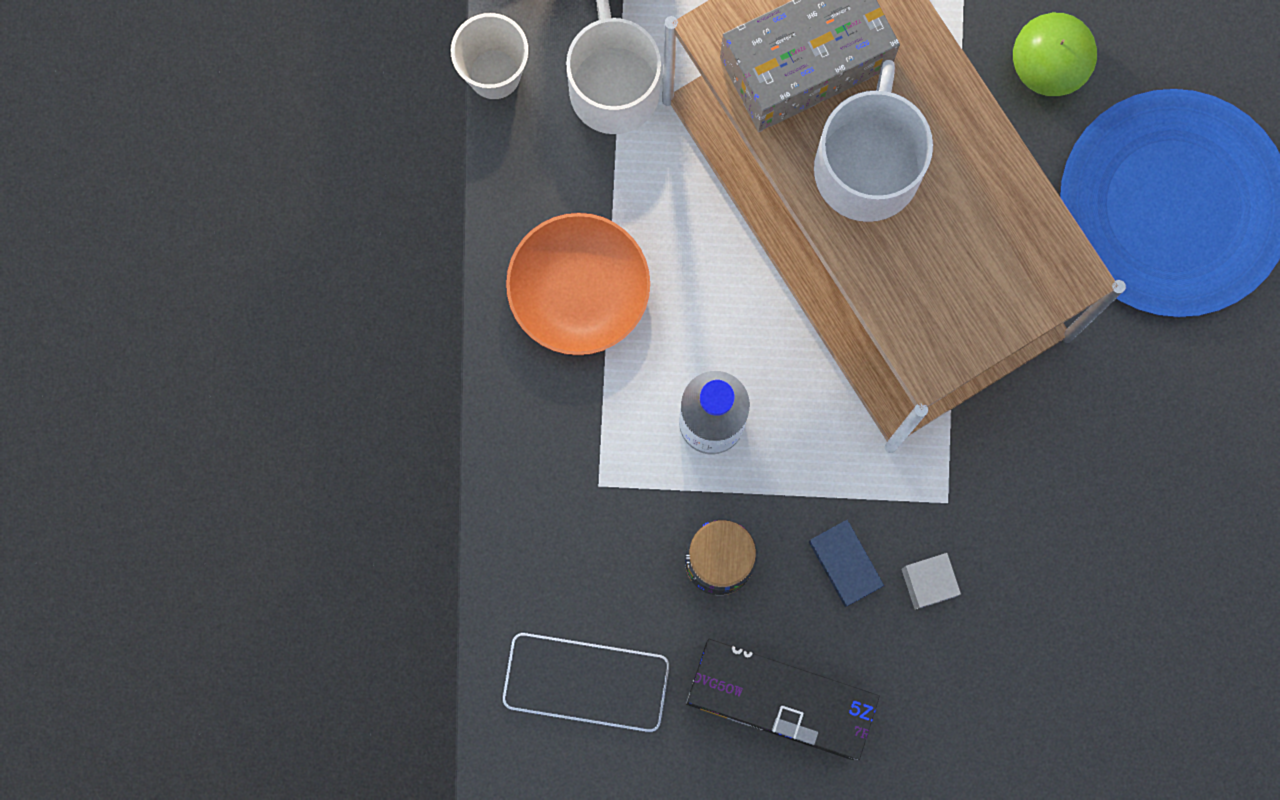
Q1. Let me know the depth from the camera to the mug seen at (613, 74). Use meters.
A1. ~2.36 m

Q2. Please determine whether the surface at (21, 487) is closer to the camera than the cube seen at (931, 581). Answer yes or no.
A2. no

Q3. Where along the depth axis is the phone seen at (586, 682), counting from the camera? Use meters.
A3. ~2.27 m

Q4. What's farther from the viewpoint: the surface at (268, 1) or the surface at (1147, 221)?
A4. the surface at (268, 1)

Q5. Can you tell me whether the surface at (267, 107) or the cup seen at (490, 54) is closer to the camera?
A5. the cup seen at (490, 54)

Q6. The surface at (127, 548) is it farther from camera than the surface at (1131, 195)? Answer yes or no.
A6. yes

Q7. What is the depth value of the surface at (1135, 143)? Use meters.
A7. ~2.35 m

